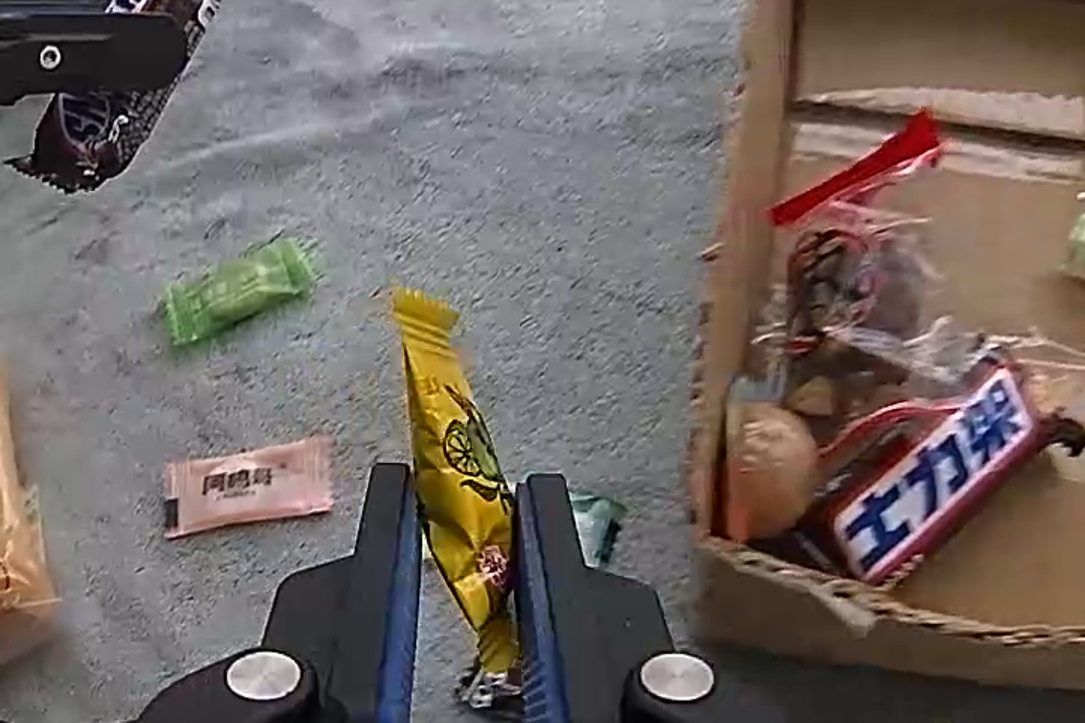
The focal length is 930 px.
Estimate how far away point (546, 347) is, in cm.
24.9
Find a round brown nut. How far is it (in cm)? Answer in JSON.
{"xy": [770, 465], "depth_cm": 17.4}
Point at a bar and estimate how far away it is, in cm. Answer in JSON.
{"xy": [102, 131], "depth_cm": 21.6}
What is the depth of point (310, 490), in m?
0.237
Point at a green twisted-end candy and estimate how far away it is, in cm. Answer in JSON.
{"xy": [241, 292], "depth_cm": 28.1}
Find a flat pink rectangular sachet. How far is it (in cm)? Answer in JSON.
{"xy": [248, 487], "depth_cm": 23.8}
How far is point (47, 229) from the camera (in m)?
0.330
